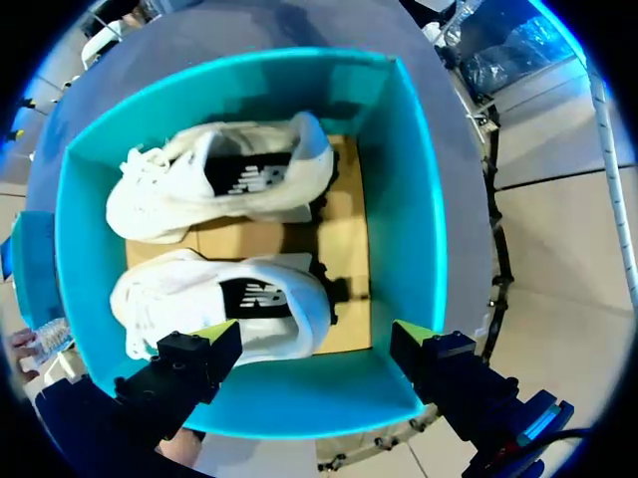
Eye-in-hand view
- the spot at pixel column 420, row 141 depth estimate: 11.7 centimeters
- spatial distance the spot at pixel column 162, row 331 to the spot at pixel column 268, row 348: 9.6 centimeters
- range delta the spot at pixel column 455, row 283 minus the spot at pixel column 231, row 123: 12.5 centimeters
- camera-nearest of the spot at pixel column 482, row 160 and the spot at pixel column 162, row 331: the spot at pixel column 162, row 331
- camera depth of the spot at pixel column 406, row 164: 14.1 centimeters
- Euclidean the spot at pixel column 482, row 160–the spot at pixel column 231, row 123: 161.9 centimeters
